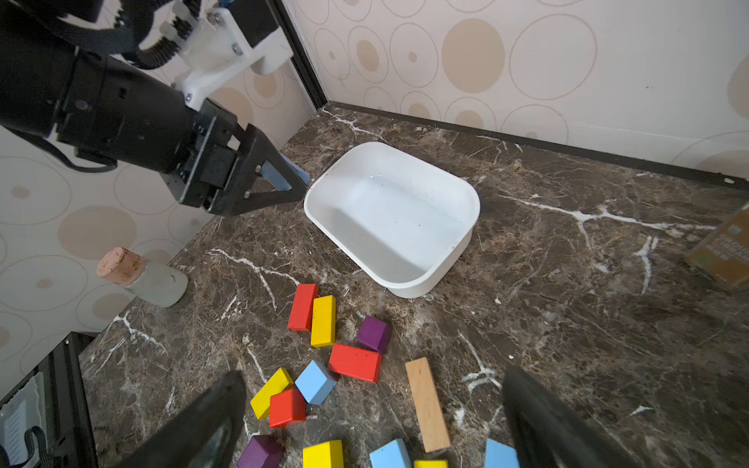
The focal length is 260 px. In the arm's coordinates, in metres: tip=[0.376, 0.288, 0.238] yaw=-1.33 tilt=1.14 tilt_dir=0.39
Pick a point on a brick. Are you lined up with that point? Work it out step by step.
Brick: pixel (357, 363)
Spot straight below the gripper: (439, 423)
Gap right in the picture ≈ -0.085 m
Gap up in the picture ≈ 0.055 m
Picture right, in the arm's axes = (cos(yaw), sin(yaw)) = (cos(-1.33), sin(-1.33)) = (0.238, -0.971)
Picture up, in the arm's axes = (-sin(yaw), cos(yaw)) = (0.971, 0.238)
Move = gap right · picture right + gap up · picture up = -0.085 · (0.238, -0.971) + 0.055 · (0.971, 0.238) = (0.033, 0.096) m
Goal = tip + move = (0.376, 0.288) + (0.033, 0.096) = (0.409, 0.384) m
Distance to move = √(0.033² + 0.096²) = 0.102 m
Lined up (within 0.02 m)? 0.102 ≥ 0.02, so no
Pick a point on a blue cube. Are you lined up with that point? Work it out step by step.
Blue cube: pixel (316, 384)
Spot straight below the gripper: (439, 423)
Gap right in the picture ≈ -0.130 m
Gap up in the picture ≈ 0.034 m
Picture right, in the arm's axes = (cos(yaw), sin(yaw)) = (cos(-1.33), sin(-1.33)) = (0.238, -0.971)
Picture up, in the arm's axes = (-sin(yaw), cos(yaw)) = (0.971, 0.238)
Move = gap right · picture right + gap up · picture up = -0.130 · (0.238, -0.971) + 0.034 · (0.971, 0.238) = (0.002, 0.134) m
Goal = tip + move = (0.376, 0.288) + (0.002, 0.134) = (0.378, 0.422) m
Distance to move = √(0.002² + 0.134²) = 0.134 m
Lined up (within 0.02 m)? 0.134 ≥ 0.02, so no
